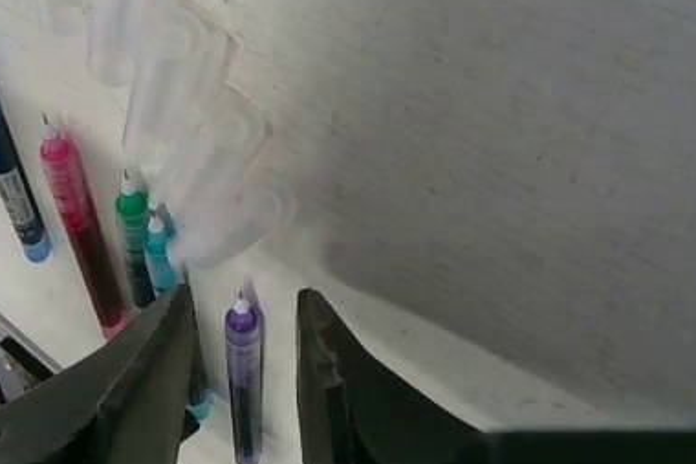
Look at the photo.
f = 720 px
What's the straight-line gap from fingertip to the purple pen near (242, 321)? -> 1.7 inches
